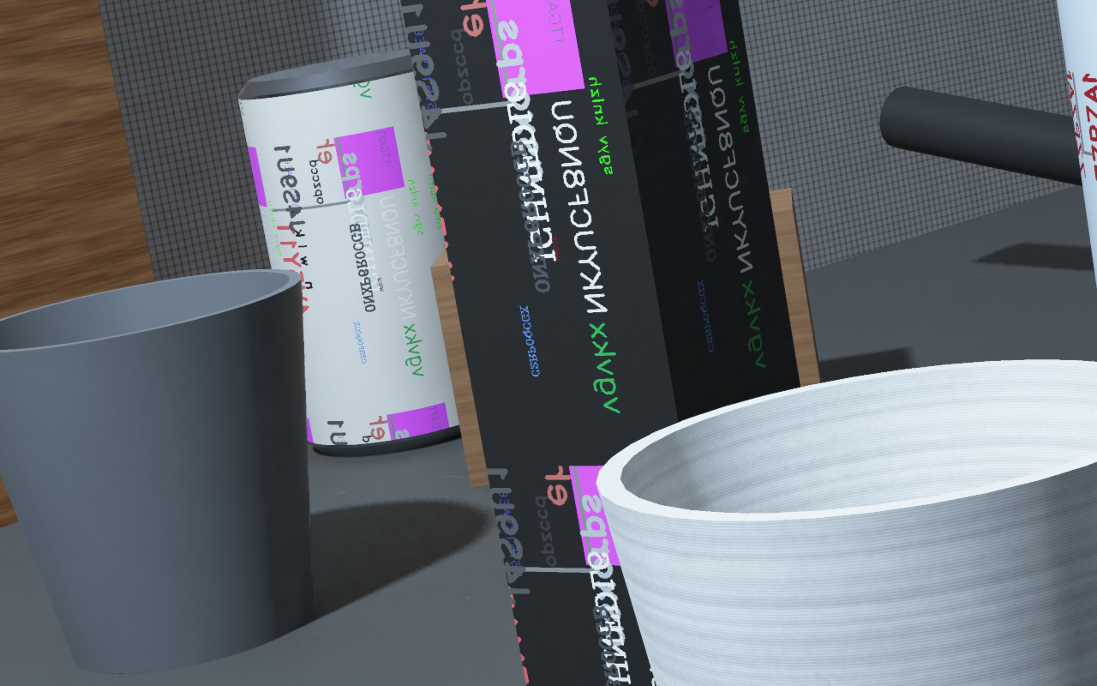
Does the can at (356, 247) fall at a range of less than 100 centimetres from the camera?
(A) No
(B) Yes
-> (B) Yes
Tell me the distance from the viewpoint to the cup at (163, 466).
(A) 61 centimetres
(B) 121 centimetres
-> (A) 61 centimetres
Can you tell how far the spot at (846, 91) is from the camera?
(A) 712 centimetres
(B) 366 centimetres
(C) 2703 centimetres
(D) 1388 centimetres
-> (B) 366 centimetres
